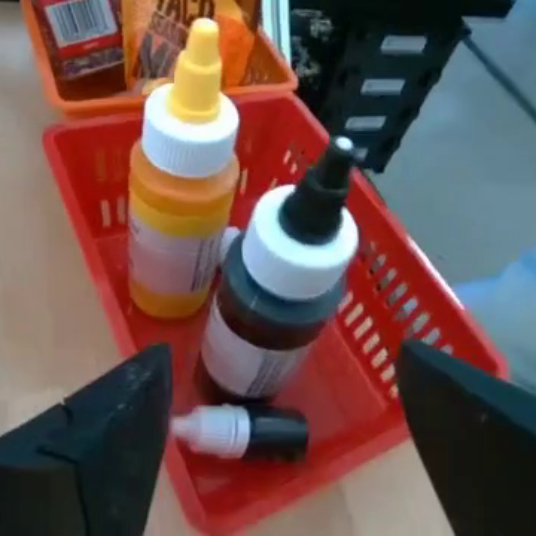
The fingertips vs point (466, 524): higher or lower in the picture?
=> higher
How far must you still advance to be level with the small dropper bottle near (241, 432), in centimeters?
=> approximately 3.5 cm
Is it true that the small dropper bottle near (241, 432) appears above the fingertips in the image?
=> no
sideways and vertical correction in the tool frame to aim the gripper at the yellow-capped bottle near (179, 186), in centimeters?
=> left 2.7 cm, up 3.1 cm
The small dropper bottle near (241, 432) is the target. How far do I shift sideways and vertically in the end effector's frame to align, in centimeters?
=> left 0.9 cm, down 4.9 cm
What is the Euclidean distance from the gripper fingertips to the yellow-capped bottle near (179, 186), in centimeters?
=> approximately 6.1 cm
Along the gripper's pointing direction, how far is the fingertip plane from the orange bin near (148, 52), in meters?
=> approximately 0.153 m
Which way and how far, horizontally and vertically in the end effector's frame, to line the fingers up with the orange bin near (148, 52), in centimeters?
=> left 5.3 cm, up 7.6 cm
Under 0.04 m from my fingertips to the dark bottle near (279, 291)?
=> yes
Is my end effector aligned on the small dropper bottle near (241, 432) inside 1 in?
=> no
